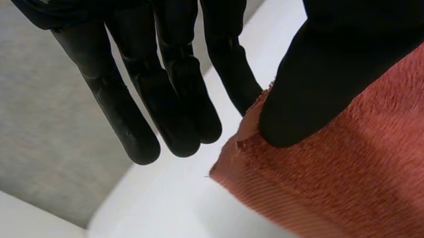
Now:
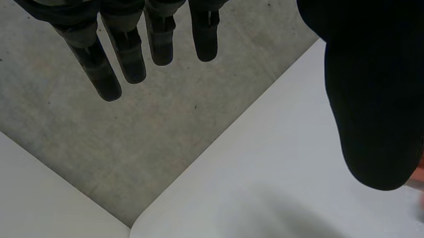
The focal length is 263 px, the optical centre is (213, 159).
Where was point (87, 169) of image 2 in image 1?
[23, 173]
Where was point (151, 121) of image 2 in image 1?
[93, 110]
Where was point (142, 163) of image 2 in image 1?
[89, 157]
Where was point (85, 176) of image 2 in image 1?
[22, 180]
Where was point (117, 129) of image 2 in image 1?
[54, 123]
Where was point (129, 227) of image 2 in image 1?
[84, 228]
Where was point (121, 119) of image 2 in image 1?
[57, 110]
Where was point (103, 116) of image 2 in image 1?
[33, 109]
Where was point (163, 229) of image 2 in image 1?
[126, 222]
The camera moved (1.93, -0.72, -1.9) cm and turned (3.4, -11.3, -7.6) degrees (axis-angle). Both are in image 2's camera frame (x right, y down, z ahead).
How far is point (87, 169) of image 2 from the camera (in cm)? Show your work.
Match in image 1: (23, 173)
Lens distortion: small
With the camera's turn undone = (23, 173) rotated by (-3.4, 11.3, 7.6) degrees = (91, 167)
Disparity in x = 91 - 87 = 4 px, too small to triangulate
Depth ≈ 65.8 cm
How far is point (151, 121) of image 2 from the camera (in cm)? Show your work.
Match in image 1: (93, 110)
Lens distortion: small
With the camera's turn undone = (93, 110) rotated by (-3.4, 11.3, 7.6) degrees = (158, 118)
Disparity in x = 158 - 151 = 7 px, too small to triangulate
Depth ≈ 66.0 cm
